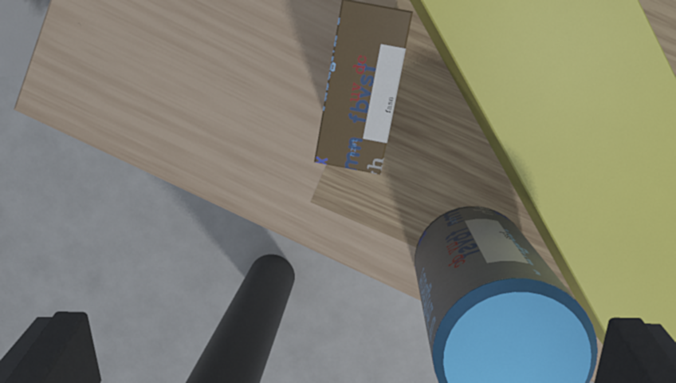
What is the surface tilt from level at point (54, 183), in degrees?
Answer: 0 deg.
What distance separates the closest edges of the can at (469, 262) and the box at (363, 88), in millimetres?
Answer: 56 millimetres.
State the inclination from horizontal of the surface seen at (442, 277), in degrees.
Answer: 90 deg.
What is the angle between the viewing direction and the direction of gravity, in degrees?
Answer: 14 deg.
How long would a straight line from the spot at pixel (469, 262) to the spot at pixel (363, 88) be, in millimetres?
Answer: 89 millimetres.
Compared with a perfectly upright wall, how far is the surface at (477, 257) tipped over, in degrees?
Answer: 0 deg.
